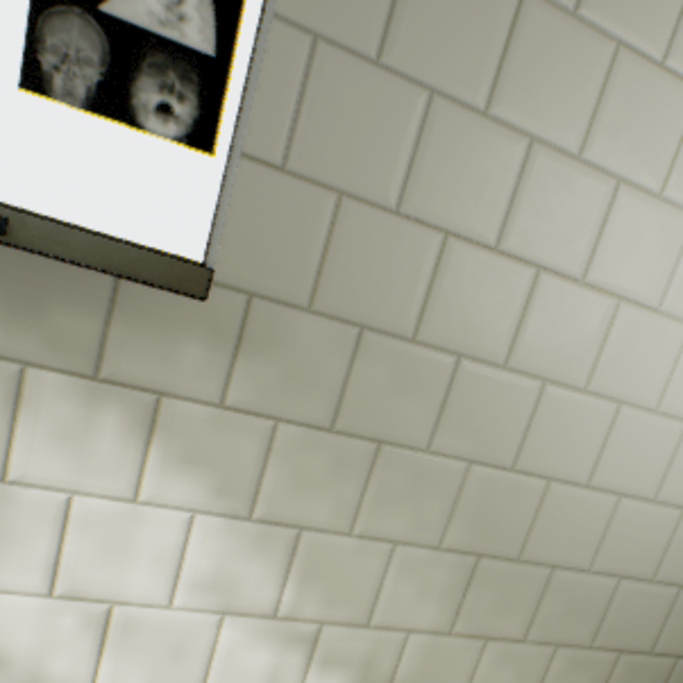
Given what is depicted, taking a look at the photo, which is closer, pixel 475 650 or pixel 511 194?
pixel 511 194

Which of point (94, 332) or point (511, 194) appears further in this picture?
point (511, 194)

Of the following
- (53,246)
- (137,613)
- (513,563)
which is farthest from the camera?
(513,563)

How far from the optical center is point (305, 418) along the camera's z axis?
1.67 meters

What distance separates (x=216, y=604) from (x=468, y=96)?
1268mm

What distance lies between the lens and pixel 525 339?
5.80 feet

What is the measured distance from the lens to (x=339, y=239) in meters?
1.62

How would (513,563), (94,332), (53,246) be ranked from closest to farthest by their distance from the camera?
(53,246), (94,332), (513,563)

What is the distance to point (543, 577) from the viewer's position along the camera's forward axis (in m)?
1.93

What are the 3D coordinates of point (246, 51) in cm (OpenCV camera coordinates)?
(-15, -48, 142)

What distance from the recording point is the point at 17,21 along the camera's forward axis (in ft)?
4.37

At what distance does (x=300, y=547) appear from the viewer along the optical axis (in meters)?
1.73

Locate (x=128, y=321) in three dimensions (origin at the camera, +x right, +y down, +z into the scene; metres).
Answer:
(-0.41, -0.02, 1.54)

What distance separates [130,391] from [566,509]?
115 cm

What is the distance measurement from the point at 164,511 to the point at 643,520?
1324 millimetres

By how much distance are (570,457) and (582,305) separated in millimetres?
403

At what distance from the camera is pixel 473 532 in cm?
184

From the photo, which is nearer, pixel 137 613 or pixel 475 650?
pixel 137 613

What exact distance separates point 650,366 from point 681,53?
73cm

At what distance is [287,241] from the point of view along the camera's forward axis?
1590 millimetres

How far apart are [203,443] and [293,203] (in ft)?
1.77

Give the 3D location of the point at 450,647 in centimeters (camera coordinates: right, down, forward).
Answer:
(30, 86, 189)

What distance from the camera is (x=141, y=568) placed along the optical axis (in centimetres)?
164
